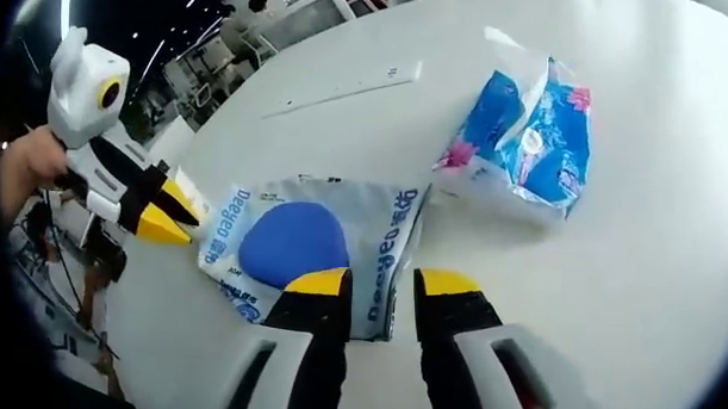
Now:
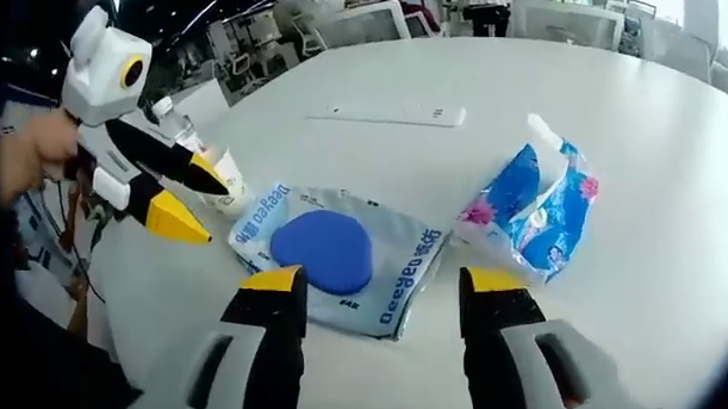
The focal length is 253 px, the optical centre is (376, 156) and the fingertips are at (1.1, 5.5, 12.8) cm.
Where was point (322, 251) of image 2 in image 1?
[290, 249]
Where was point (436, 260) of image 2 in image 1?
[417, 226]
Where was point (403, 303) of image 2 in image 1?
[386, 290]
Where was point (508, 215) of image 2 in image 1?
[491, 142]
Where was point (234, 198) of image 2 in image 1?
[198, 219]
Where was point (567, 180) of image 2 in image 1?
[551, 94]
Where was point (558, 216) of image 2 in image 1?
[554, 136]
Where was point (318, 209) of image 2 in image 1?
[279, 204]
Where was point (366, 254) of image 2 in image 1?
[337, 240]
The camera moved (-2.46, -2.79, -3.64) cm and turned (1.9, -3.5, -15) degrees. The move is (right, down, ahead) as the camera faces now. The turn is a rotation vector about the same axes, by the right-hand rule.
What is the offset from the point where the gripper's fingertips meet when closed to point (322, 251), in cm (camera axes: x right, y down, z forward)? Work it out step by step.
In image 1: (290, 249)
Lens distortion: too large to triangulate
Depth by eye ≈ 22.1 cm
Right of the camera ≈ -5.1 cm
Down from the camera ≈ 8.8 cm
Offset = (right, down, depth) − fingertips = (-5.1, 8.8, 22.1) − (1.1, 5.5, 12.8) = (-6.2, 3.3, 9.3) cm
Would closing now pinch that exact spot? no
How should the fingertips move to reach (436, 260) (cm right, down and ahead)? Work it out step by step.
In image 1: (417, 226)
Lens distortion: too large to triangulate
Depth by eye ≈ 19.1 cm
Right of the camera ≈ 4.9 cm
Down from the camera ≈ 8.5 cm
Offset = (right, down, depth) − fingertips = (4.9, 8.5, 19.1) − (1.1, 5.5, 12.8) = (3.8, 3.0, 6.3) cm
Would closing now pinch that exact spot? no
